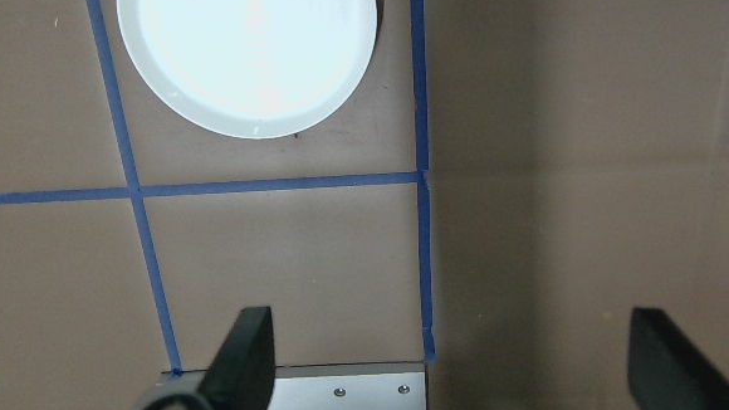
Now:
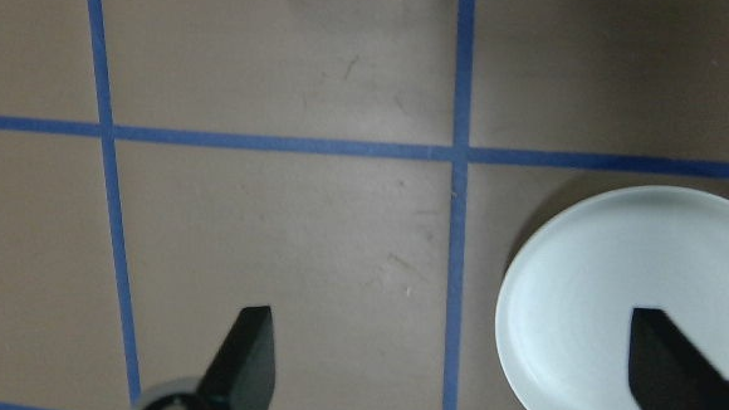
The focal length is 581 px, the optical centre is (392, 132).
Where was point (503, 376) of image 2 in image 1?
[159, 92]
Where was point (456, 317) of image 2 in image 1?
[105, 43]
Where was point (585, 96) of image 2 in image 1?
out of view
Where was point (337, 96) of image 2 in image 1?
out of view
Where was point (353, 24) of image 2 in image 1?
out of view
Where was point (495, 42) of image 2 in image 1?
out of view
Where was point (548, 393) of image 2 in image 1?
[196, 98]
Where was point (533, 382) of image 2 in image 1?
[180, 90]
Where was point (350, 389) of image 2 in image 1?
[33, 130]
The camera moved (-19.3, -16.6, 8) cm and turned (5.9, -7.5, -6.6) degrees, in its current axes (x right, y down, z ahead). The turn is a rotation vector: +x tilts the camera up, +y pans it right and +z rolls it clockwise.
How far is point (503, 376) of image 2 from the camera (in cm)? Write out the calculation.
Match in image 1: (159, 92)
Lens distortion: small
Corrected for the turn = (159, 92) rotated by (-5.9, 7.5, 6.6) degrees = (246, 131)
Shift in x = 246 - 503 = -257 px
Pixels from centre = 246 - 392 = -146 px
Depth = (focal length * move right - pixels from centre * move ahead) / shift = (581 * (-19.3) - (-146) * 8) / (-257) = (-11213.3 - (-1168)) / (-257) = -10045.3 / (-257) = 39.1 cm
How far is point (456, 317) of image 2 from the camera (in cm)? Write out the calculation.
Match in image 1: (105, 43)
Lens distortion: small
Corrected for the turn = (105, 43) rotated by (-5.9, 7.5, 6.6) degrees = (205, 80)
Shift in x = 205 - 456 = -251 px
Pixels from centre = 205 - 392 = -187 px
Depth = (focal length * move right - pixels from centre * move ahead) / shift = (581 * (-19.3) - (-187) * 8) / (-251) = (-11213.3 - (-1496)) / (-251) = -9717.3 / (-251) = 38.7 cm
